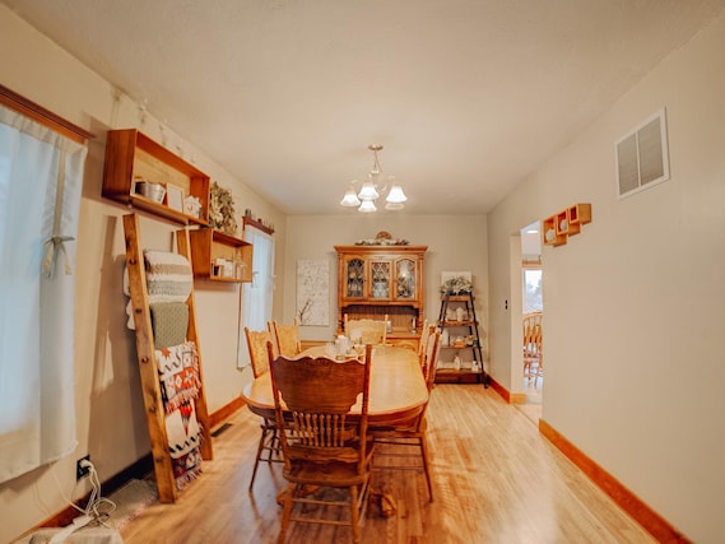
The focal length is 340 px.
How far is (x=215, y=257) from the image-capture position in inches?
125

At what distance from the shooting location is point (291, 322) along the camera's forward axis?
17.5 feet

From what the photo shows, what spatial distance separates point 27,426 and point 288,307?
12.2 feet

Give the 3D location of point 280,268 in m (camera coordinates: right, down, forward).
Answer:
(-1.23, -0.06, 5.23)

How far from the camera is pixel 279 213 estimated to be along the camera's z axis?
5.09 metres

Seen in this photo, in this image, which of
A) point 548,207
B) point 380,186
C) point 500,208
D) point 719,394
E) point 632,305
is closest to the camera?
point 719,394

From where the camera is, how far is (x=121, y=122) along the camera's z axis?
7.11 ft

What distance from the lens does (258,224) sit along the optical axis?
4.15 meters

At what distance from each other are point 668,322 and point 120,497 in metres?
3.18

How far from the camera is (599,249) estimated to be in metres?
2.25

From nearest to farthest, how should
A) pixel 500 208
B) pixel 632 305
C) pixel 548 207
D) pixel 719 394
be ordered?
1. pixel 719 394
2. pixel 632 305
3. pixel 548 207
4. pixel 500 208

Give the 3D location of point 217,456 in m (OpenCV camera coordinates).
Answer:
(-1.10, 1.40, 2.63)

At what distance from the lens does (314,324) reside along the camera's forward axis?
17.0 ft

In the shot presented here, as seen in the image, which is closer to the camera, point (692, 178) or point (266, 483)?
point (692, 178)

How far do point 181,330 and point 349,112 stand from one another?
1870 millimetres

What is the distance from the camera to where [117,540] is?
1.59 metres

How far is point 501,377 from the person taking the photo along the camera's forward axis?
425 centimetres

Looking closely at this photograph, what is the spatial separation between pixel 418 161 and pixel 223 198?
1888 mm

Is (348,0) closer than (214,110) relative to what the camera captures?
Yes

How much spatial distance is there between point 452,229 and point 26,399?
187 inches

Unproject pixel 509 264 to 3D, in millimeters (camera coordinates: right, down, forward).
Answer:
(1793, -94, 4085)

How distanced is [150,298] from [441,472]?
7.37ft

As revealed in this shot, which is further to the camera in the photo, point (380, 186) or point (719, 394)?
point (380, 186)
